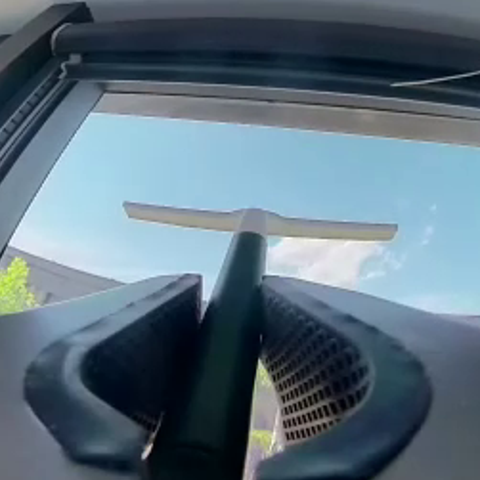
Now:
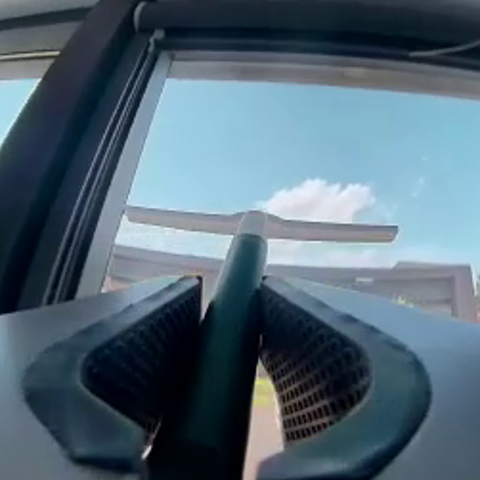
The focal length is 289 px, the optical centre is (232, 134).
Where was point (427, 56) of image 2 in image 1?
[420, 88]
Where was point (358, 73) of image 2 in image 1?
[330, 114]
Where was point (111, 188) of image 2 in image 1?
out of view
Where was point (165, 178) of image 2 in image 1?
[53, 238]
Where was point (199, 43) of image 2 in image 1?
[115, 70]
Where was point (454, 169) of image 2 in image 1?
[459, 250]
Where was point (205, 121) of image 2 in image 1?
[120, 169]
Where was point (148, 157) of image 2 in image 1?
[43, 208]
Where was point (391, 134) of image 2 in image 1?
[368, 199]
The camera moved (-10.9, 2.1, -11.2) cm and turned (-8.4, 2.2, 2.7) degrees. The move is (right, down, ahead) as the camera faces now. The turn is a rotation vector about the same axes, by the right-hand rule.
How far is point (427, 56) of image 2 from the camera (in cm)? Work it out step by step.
Same point in image 1: (420, 88)
Lens distortion: too large to triangulate
Depth by eye ~ 38.2 cm
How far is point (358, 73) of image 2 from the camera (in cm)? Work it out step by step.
Same point in image 1: (330, 114)
Lens distortion: too large to triangulate
Depth by eye ~ 48.1 cm
